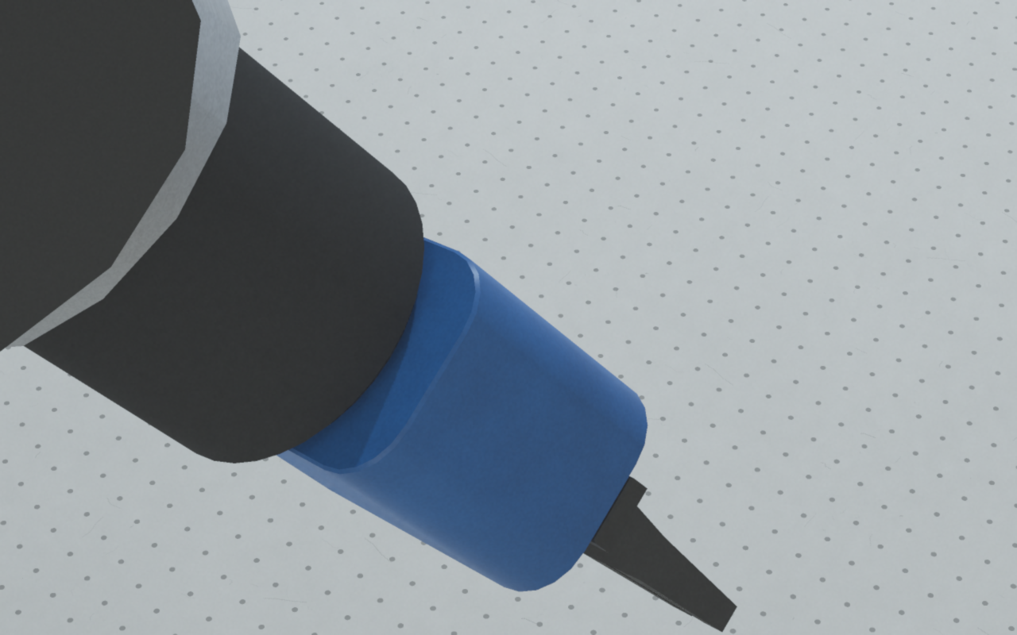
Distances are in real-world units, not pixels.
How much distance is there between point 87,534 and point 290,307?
1.519 ft

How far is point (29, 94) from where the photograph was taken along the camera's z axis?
13.18 inches

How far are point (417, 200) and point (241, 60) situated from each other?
57.2 centimetres

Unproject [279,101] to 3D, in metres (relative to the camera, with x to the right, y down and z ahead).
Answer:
(-0.041, -0.039, 0.411)

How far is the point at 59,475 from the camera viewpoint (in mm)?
869

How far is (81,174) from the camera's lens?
34.9cm

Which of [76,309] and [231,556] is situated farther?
[231,556]

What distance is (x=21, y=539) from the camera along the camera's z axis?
847 millimetres

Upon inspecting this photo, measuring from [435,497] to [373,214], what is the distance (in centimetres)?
5.4

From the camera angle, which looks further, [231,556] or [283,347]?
[231,556]

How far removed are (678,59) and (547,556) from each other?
0.620 m

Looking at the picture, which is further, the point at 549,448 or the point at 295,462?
the point at 295,462

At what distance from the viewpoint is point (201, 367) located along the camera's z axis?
1.336 ft

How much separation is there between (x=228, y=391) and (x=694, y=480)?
0.471 metres

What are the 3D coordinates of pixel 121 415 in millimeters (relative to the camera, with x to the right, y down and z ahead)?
(-149, 38, 891)

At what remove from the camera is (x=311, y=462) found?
43.0cm

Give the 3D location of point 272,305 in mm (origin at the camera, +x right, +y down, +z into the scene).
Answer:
(-42, -2, 405)

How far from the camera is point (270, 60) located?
1046 mm

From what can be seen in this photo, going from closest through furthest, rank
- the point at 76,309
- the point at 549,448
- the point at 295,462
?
the point at 76,309 < the point at 549,448 < the point at 295,462

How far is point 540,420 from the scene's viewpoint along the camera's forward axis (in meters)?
0.439

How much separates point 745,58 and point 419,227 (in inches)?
24.85

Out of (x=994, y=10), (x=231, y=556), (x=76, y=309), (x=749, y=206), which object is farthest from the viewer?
(x=994, y=10)

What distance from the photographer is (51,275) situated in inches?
14.14
